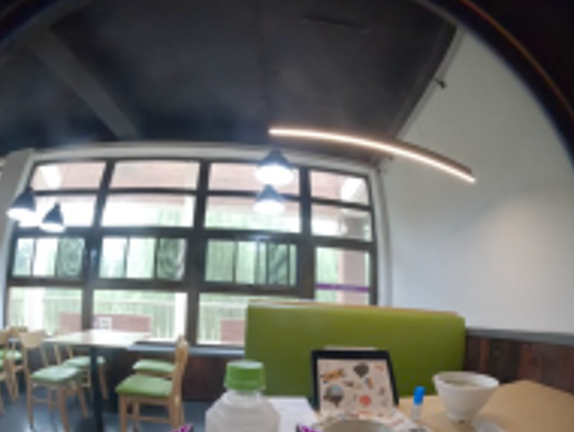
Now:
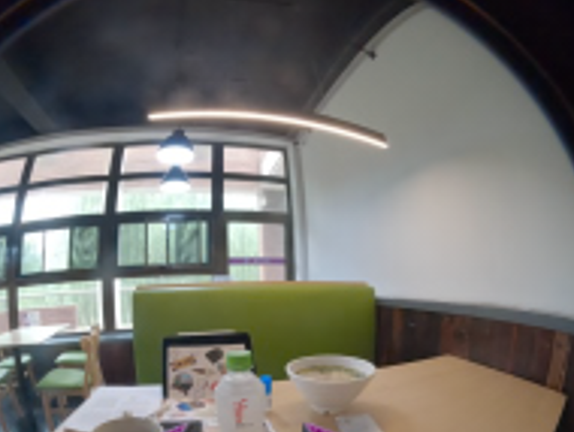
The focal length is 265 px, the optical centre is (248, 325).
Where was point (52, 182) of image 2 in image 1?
[136, 190]
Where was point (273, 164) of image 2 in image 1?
[354, 191]
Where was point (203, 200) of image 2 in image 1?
[292, 223]
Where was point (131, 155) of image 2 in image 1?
[218, 172]
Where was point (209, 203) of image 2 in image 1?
[298, 227]
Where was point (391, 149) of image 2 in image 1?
[476, 182]
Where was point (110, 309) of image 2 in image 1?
[193, 323]
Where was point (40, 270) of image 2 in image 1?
[121, 276]
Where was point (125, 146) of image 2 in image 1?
[212, 162]
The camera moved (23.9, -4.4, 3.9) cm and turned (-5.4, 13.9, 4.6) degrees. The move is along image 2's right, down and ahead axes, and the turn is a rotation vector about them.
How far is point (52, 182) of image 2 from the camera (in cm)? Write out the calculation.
Same point in image 1: (136, 190)
Lens distortion: too large to triangulate
Estimated depth ≈ 225.2 cm
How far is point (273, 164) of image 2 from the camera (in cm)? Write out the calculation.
Same point in image 1: (354, 191)
Lens distortion: too large to triangulate
Estimated depth ≈ 319.3 cm
